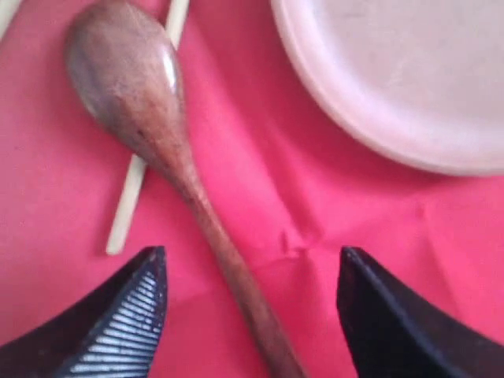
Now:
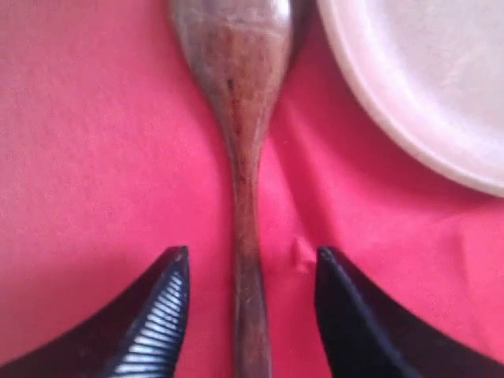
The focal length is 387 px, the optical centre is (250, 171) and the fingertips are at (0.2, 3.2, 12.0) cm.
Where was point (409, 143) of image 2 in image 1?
[364, 136]
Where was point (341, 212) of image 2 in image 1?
[317, 200]
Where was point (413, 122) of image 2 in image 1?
[365, 119]
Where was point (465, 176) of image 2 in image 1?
[414, 159]
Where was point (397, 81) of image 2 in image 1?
[348, 85]
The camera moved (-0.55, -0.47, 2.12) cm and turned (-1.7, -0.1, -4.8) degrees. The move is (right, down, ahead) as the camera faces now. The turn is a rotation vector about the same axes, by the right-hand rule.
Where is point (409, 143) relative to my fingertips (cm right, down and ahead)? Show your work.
In image 1: (364, 136)
Lens distortion: small
With the camera's turn undone = (364, 136) rotated by (1.7, 0.1, 4.8) degrees = (368, 134)
Shift in x = 368 - 409 = -41 px
Pixels from centre = 368 - 250 = 118 px
Depth = (focal length * move right - pixels from centre * move ahead) / shift = (387 * (-0.55) - 118 * 2.12) / (-41) = (-212.85 - 250.16) / (-41) = -463.01 / (-41) = 11.3 cm
Right of the camera = (x - centre x) * depth / focal length = (409 - 250) * 11.3 / 387 = 4.6 cm
Down from the camera = (y - centre y) * depth / focal length = (143 - 171) * 11.3 / 387 = -0.8 cm
Offset = (right, down, depth) - fingertips = (4.6, -0.8, 11.3) - (0.2, 3.2, 12.0) = (4.4, -4.0, -0.7) cm
Between the fingers? no
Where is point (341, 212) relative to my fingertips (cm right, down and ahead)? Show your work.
In image 1: (317, 200)
Lens distortion: small
With the camera's turn undone = (317, 200) rotated by (1.7, 0.1, 4.8) degrees = (315, 194)
Shift in x = 315 - 341 = -26 px
Pixels from centre = 315 - 250 = 65 px
Depth = (focal length * move right - pixels from centre * move ahead) / shift = (387 * (-0.55) - 65 * 2.12) / (-26) = (-212.85 - 137.8) / (-26) = -350.65 / (-26) = 13.5 cm
Right of the camera = (x - centre x) * depth / focal length = (341 - 250) * 13.5 / 387 = 3.2 cm
Down from the camera = (y - centre y) * depth / focal length = (212 - 171) * 13.5 / 387 = 1.4 cm
Offset = (right, down, depth) - fingertips = (3.2, 1.4, 13.5) - (0.2, 3.2, 12.0) = (3.0, -1.8, 1.5) cm
Between the fingers? no
